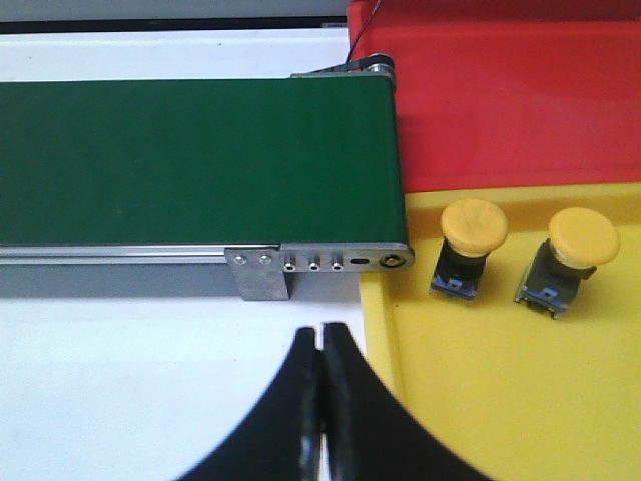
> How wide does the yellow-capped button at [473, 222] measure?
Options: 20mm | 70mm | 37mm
37mm
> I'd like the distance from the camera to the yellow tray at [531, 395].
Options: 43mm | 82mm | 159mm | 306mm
306mm
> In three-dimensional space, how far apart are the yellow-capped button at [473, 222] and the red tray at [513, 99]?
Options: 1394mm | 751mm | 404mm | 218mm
218mm
